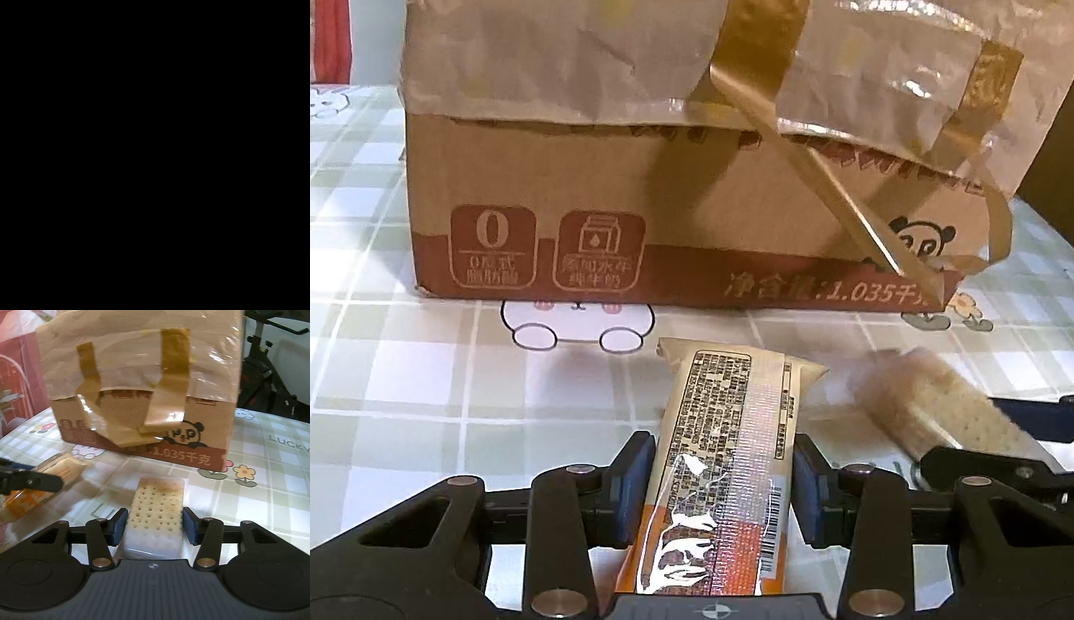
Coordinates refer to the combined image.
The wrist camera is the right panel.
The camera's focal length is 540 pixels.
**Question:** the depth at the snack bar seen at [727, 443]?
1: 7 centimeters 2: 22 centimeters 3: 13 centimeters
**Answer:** 3

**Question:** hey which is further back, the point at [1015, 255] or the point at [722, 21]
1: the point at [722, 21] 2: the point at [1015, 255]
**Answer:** 2

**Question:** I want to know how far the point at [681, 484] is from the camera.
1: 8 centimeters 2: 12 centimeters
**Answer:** 2

